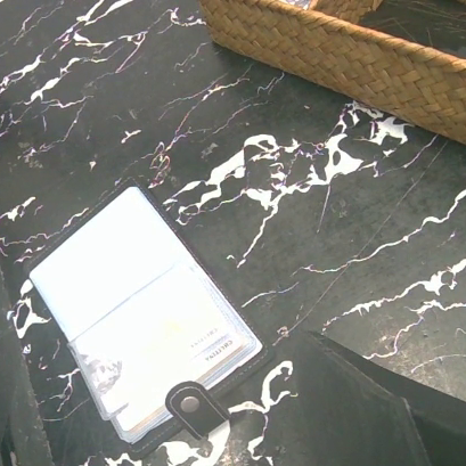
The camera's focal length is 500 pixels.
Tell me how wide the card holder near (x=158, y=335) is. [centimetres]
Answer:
9.7cm
